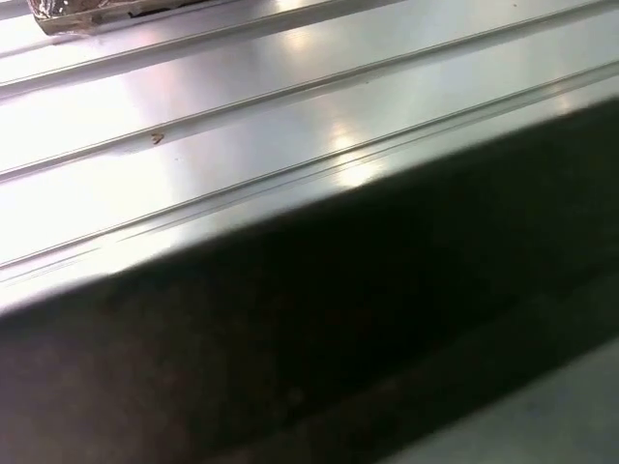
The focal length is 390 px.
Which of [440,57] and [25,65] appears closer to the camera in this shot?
[25,65]

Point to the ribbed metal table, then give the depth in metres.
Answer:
[242, 126], 0.188 metres

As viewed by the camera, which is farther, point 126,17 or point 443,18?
point 443,18

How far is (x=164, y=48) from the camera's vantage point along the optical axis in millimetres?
192

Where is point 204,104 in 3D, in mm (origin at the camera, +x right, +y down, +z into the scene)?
(-51, -66, 192)

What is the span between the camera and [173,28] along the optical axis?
0.193 metres

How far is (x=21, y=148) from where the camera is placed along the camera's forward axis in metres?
0.175

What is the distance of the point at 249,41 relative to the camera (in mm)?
199

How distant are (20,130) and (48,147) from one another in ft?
0.048

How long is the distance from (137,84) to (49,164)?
0.184ft

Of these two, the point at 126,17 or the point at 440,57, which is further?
the point at 440,57

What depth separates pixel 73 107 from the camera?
0.182 meters

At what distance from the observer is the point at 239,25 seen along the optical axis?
199 mm

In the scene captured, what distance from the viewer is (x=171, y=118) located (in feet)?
0.618

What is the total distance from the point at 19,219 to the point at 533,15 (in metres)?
0.292

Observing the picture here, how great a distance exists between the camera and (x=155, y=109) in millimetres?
188

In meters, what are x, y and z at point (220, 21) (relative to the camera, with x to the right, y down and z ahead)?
(-0.045, -0.111, 0.197)
